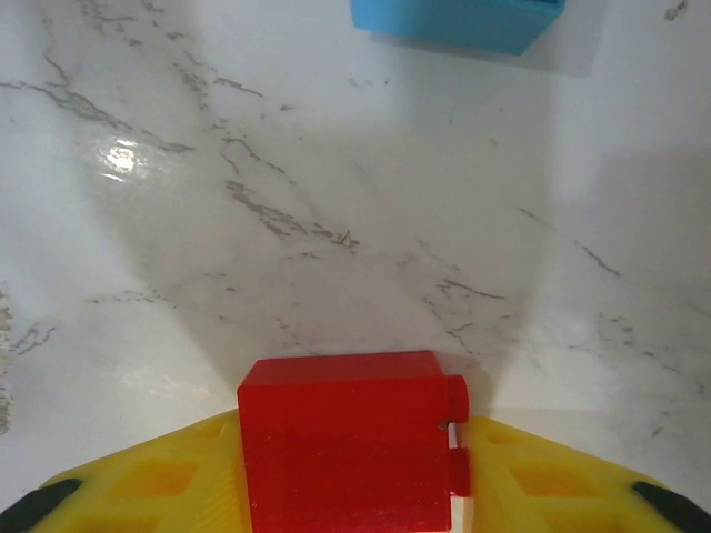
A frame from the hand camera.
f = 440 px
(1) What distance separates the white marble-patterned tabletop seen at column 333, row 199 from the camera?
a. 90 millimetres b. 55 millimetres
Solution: a
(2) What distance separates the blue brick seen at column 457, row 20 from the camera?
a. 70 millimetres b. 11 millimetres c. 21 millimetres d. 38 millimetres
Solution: a
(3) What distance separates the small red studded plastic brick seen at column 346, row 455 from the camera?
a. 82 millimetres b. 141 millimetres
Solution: a
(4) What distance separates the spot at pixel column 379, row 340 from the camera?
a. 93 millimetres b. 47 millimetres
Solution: a
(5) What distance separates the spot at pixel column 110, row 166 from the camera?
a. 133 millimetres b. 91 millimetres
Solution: b
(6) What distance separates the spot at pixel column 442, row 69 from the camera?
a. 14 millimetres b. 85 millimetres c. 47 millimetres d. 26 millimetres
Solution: b
